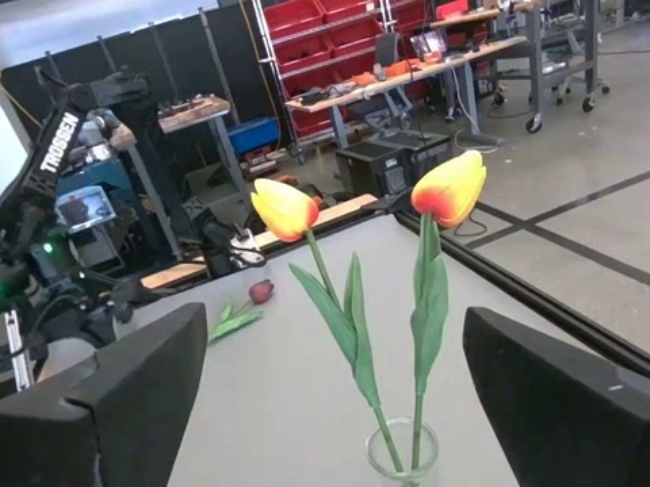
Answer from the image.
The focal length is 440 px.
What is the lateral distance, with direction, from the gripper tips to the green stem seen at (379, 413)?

44 mm to the right

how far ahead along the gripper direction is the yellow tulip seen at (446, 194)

132 mm

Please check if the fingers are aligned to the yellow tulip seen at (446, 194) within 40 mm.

No

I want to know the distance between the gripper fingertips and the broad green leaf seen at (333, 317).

181 mm

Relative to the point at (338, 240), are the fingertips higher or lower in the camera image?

Lower

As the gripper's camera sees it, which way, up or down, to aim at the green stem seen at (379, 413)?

Down

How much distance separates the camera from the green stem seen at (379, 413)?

296 mm

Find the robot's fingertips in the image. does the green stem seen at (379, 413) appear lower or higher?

Lower

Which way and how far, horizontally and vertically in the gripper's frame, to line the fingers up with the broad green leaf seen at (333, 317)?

12 mm to the right, 89 mm down

